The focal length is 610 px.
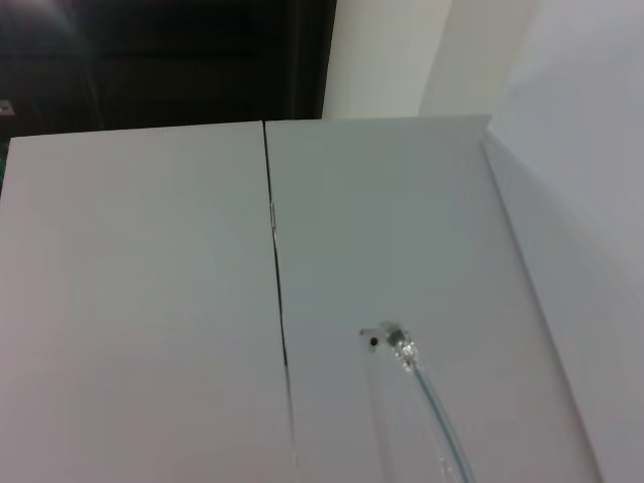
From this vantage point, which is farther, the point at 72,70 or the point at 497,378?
the point at 72,70

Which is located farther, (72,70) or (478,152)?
(72,70)

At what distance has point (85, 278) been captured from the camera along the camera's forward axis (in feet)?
2.513

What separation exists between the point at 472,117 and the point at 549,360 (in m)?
0.375

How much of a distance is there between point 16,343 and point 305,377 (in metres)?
0.341

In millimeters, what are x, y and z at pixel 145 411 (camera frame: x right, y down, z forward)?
(-199, 192, 698)

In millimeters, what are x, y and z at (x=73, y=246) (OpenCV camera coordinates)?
(-314, 6, 785)

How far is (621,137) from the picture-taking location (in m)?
0.613

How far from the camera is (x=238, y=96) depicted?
10.063ft

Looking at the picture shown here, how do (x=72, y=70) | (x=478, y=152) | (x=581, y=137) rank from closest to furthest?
(x=581, y=137) < (x=478, y=152) < (x=72, y=70)

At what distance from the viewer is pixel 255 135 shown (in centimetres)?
86.4

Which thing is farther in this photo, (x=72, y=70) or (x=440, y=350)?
(x=72, y=70)

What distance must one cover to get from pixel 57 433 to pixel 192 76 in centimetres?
248.9

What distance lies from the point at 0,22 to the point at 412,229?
2.480 m

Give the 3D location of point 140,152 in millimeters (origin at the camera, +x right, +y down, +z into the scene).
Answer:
(-248, -122, 846)

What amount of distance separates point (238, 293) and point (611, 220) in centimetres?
42.8

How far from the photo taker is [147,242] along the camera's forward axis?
787 millimetres

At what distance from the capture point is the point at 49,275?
768 mm

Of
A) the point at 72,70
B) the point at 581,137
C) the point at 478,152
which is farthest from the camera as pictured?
the point at 72,70

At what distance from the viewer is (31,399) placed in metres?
0.703

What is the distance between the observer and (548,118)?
0.746 m

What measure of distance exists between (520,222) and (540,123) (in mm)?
136

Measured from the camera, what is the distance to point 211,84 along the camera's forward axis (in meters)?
2.994
